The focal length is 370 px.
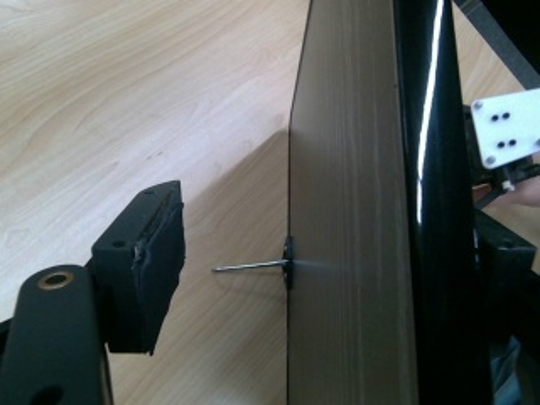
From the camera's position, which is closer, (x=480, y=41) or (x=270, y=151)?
(x=270, y=151)

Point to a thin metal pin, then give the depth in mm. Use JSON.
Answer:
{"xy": [252, 267], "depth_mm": 349}

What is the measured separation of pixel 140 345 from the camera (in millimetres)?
76

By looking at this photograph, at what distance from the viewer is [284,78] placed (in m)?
0.405

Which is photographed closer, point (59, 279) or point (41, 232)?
point (59, 279)

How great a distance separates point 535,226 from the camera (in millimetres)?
478

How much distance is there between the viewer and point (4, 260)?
0.939 feet

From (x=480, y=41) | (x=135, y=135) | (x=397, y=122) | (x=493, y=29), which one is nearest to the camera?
(x=397, y=122)

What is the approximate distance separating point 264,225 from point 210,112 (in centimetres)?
12.6

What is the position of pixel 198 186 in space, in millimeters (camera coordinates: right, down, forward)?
(-69, -15, 350)

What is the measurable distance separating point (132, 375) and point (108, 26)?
0.326 metres

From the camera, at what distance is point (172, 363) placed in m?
0.312

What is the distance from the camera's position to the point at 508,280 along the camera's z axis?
72 mm

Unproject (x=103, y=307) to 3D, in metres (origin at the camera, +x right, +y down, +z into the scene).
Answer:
(-0.034, 0.021, 0.072)

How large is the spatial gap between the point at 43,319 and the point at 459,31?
595 millimetres

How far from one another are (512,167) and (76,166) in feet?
1.211

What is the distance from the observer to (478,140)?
282 millimetres

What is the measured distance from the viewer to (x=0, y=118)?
306 millimetres
